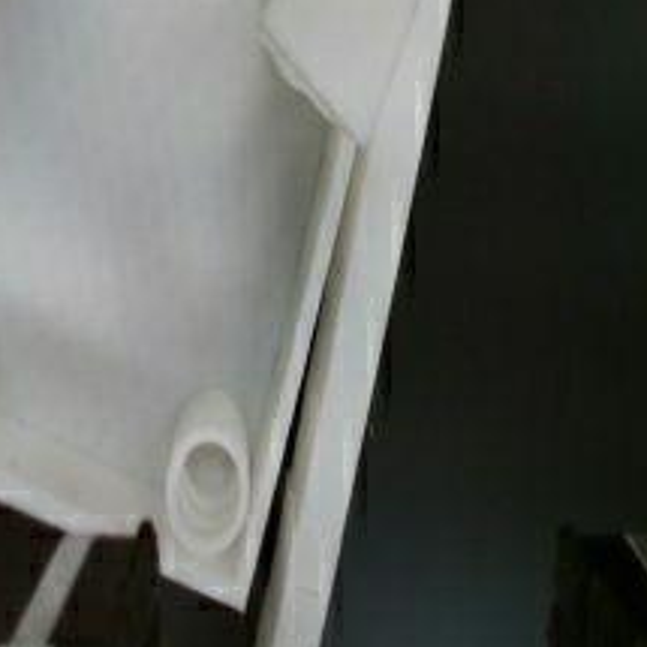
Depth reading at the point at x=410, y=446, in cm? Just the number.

23.8

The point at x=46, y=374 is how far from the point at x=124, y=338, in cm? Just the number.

3.2

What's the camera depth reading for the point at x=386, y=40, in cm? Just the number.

11.3

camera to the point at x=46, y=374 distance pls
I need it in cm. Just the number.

20.0

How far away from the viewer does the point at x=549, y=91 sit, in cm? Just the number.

21.9

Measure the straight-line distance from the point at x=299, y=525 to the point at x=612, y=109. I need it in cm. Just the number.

18.3

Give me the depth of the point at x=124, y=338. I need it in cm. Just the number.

20.3

